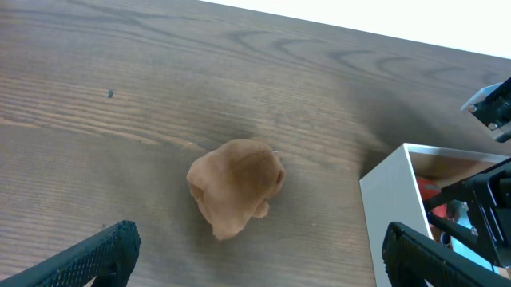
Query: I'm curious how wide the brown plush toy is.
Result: 9.7 cm
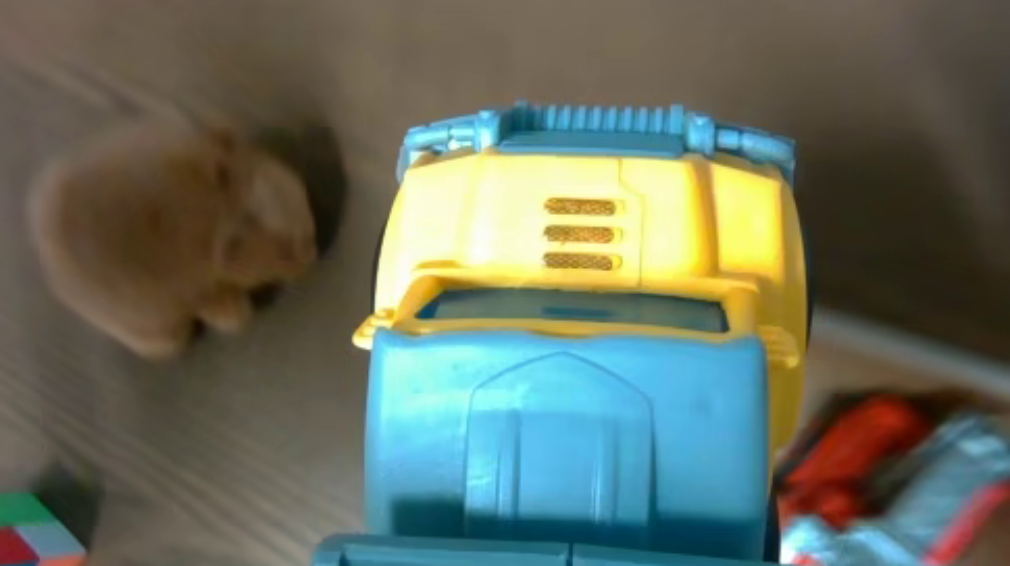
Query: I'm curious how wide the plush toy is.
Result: 11.0 cm
